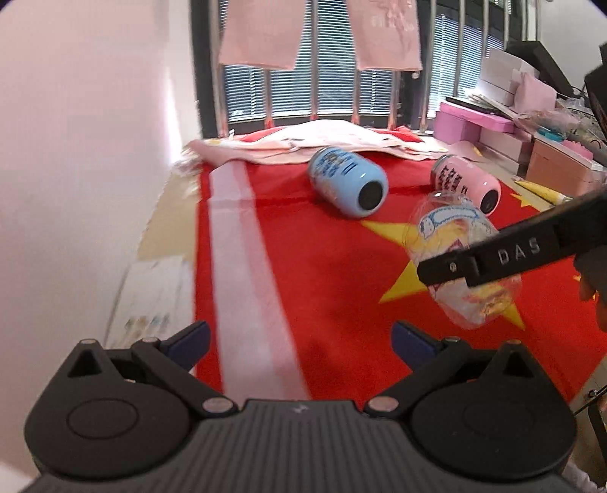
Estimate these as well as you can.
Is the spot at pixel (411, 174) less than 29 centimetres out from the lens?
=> No
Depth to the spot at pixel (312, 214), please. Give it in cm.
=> Close to 40.4 centimetres.
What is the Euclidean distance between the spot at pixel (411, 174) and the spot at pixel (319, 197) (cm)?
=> The distance is about 22.1 centimetres.
